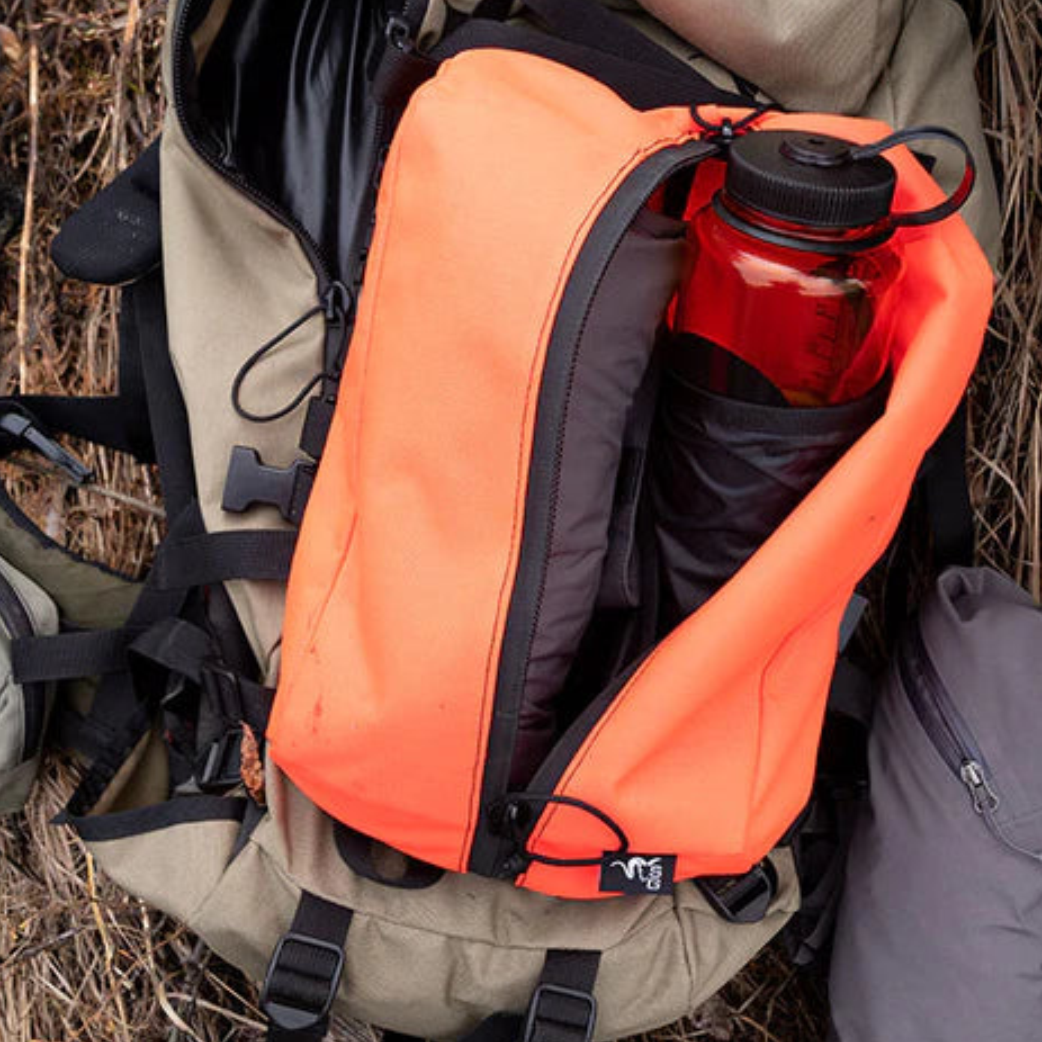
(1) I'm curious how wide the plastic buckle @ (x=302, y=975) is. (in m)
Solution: Around 0.030 meters
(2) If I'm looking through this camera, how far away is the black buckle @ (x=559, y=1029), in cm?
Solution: Around 79.9 centimeters
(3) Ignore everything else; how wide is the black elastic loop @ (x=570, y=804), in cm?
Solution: Around 2.7 centimeters
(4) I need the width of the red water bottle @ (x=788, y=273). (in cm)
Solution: Around 7.7 centimeters
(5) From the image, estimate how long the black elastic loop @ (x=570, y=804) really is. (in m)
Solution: Around 0.054 meters
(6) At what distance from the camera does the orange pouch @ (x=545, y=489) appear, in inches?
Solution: Around 28.4 inches
